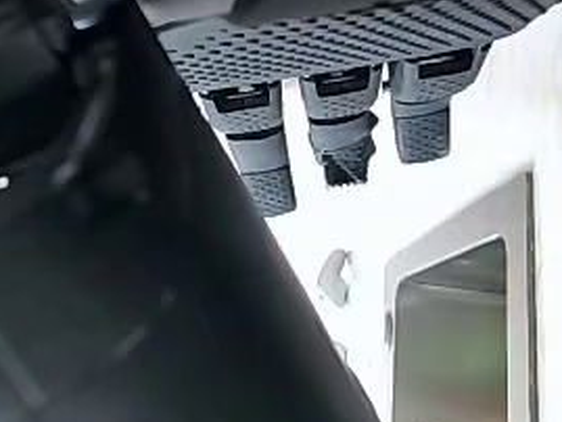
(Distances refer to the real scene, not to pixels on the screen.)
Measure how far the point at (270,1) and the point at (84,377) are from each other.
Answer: 44 millimeters
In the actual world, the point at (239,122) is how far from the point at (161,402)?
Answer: 94 millimeters
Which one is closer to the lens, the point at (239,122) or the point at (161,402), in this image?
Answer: the point at (161,402)
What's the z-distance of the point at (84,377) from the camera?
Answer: 60 millimeters
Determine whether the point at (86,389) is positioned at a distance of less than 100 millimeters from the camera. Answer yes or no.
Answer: yes
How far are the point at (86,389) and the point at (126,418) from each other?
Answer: 5 millimeters
